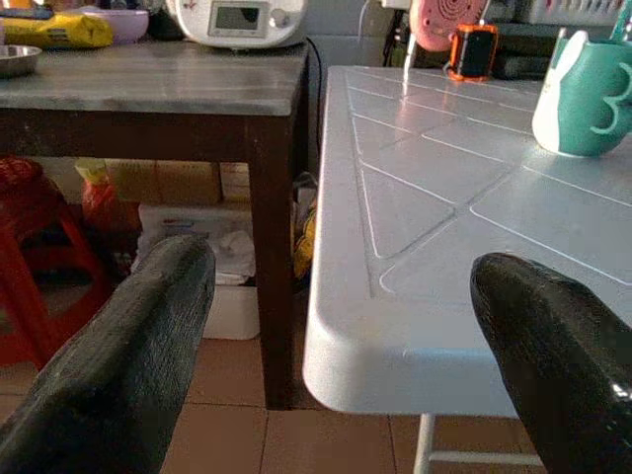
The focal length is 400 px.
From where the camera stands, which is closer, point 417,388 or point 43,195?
point 417,388

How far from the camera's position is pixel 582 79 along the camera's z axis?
31.4 cm

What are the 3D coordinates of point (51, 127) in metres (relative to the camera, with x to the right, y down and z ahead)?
(-0.353, -0.142, 0.522)

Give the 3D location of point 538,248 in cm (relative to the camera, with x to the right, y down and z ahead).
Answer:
(12.1, 0.7, 22.0)

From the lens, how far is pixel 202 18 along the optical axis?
793 mm

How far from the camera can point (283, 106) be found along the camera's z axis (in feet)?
1.627

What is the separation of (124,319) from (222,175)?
1.034 m

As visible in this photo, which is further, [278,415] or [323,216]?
[278,415]

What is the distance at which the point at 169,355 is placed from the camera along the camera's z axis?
0.072 metres

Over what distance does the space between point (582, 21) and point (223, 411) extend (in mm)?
1060

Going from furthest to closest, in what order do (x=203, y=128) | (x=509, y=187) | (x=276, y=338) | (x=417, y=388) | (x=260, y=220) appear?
(x=276, y=338)
(x=260, y=220)
(x=203, y=128)
(x=509, y=187)
(x=417, y=388)

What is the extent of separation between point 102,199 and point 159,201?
169 mm

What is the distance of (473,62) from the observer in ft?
2.150

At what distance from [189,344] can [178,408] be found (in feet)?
0.041

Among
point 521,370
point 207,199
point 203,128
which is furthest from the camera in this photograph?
point 207,199

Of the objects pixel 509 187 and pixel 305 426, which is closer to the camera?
pixel 509 187

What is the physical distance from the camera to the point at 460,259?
20.7 cm

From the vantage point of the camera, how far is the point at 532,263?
8.8 cm

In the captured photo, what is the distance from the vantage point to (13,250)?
0.813 meters

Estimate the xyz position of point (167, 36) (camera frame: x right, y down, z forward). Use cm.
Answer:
(-36.5, -47.8, 95.0)

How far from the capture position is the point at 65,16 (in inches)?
30.56

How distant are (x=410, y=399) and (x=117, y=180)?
1.071 meters

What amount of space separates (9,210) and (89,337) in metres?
0.953
